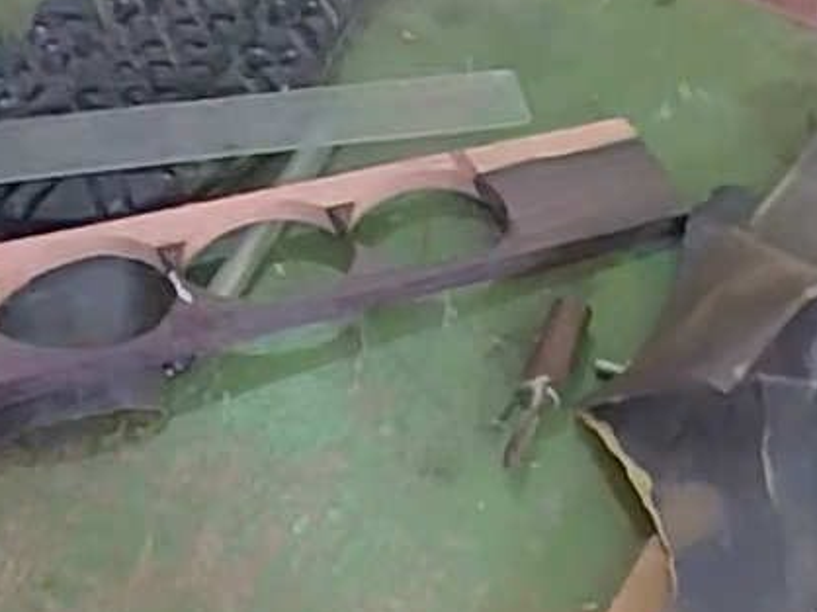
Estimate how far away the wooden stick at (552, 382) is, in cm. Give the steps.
Opposite edges: (581, 298), (504, 467)
Physical size ≈ 5.4 cm
Size in the image = √((581 − 504)² + (467 − 298)²) = 186 px
Focal length ≈ 1100 px
Distance from the camera = focal length × physical size ÷ size in the image = 1100 × 5.4 ÷ 186 = 31.9 cm
